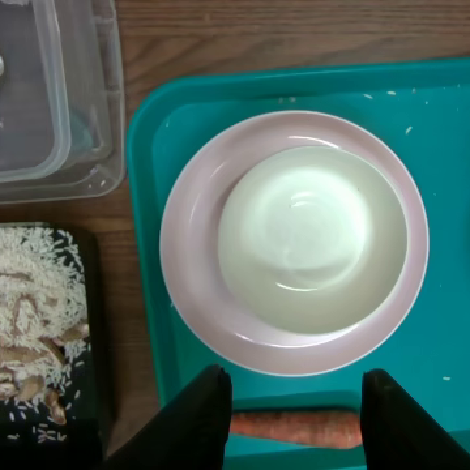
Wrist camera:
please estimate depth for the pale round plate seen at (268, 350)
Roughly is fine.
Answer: about 31 cm
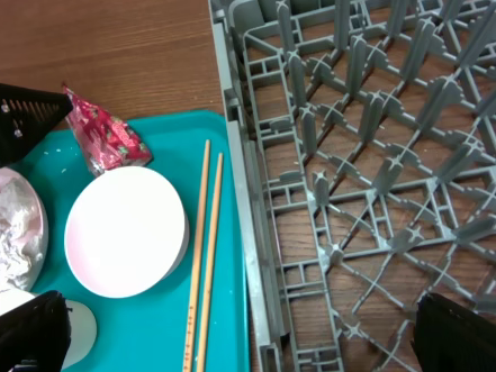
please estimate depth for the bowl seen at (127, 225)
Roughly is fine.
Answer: about 37 cm
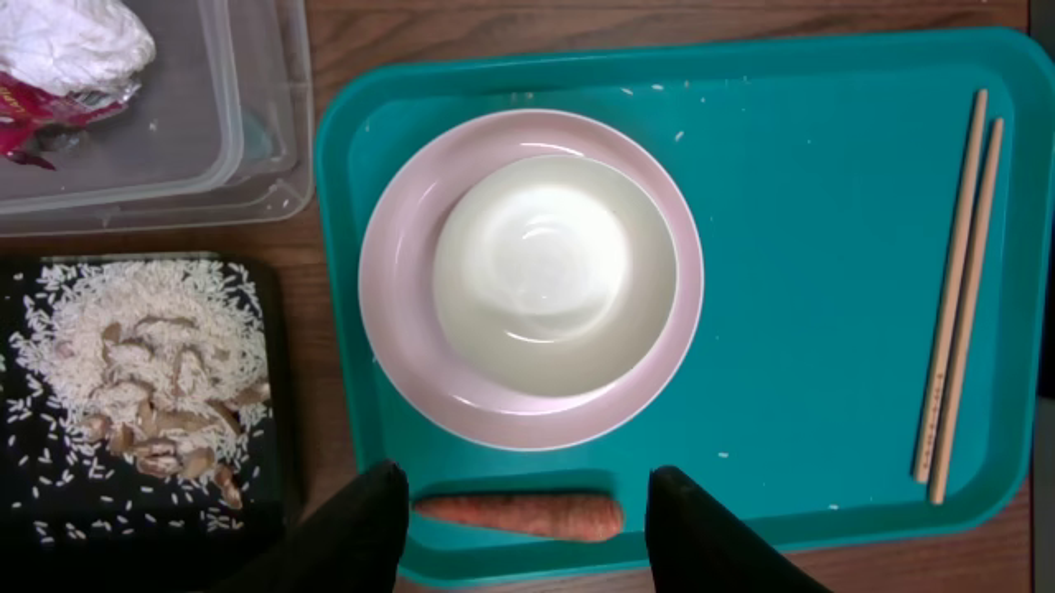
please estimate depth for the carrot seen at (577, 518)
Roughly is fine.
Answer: about 31 cm
